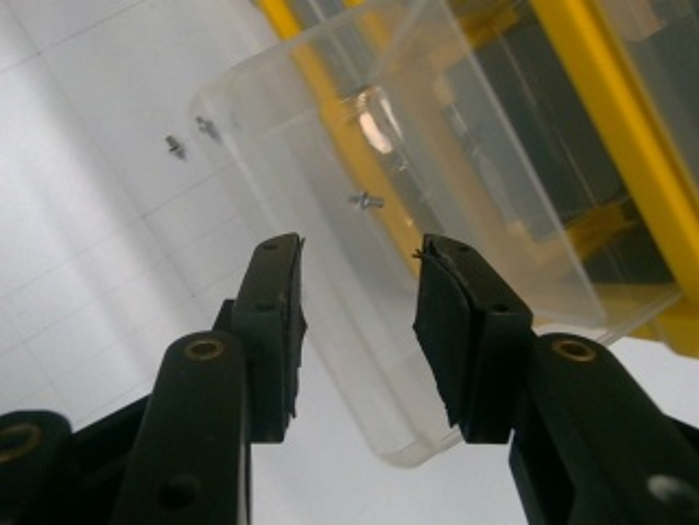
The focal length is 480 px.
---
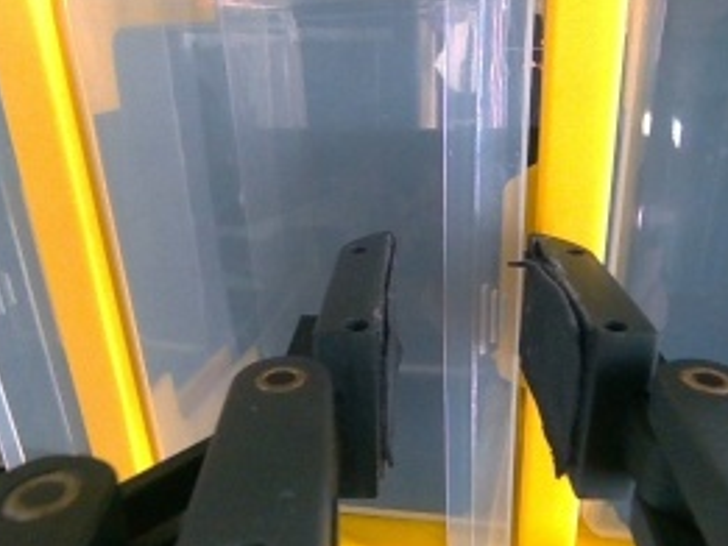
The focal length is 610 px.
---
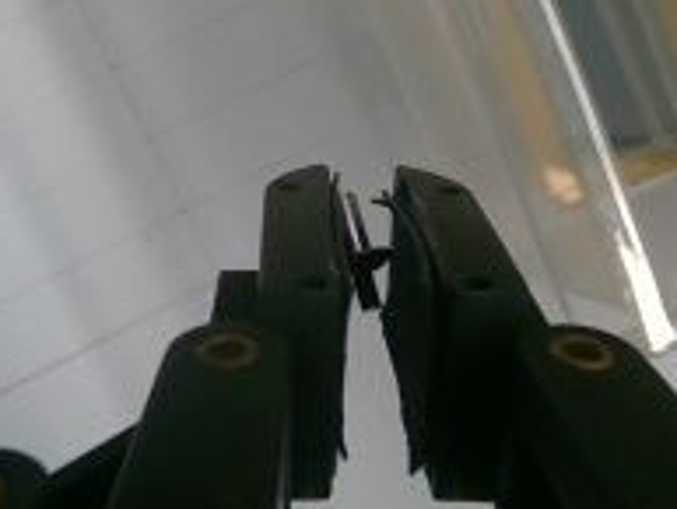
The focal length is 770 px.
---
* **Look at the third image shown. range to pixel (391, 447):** 12.6 inches
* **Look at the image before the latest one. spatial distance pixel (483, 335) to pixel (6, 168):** 3.6 inches
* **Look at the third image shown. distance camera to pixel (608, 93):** 10.2 inches
